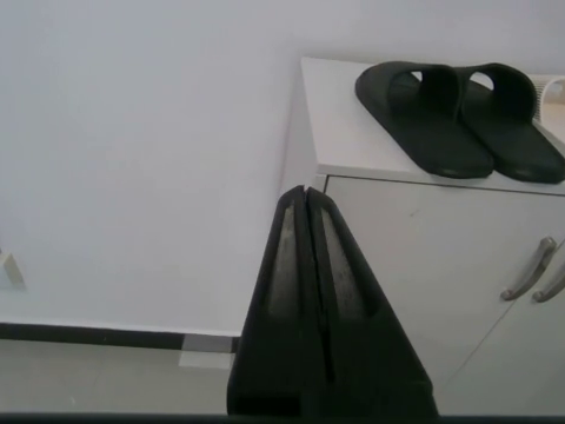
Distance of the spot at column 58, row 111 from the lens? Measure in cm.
45.5 centimeters

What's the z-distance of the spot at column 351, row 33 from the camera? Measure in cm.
42.2 centimeters

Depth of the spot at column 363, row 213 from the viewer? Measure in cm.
27.3 centimeters

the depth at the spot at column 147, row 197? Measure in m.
0.536 meters

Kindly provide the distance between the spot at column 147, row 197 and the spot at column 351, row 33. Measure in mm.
338 millimeters

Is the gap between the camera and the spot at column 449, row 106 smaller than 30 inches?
yes

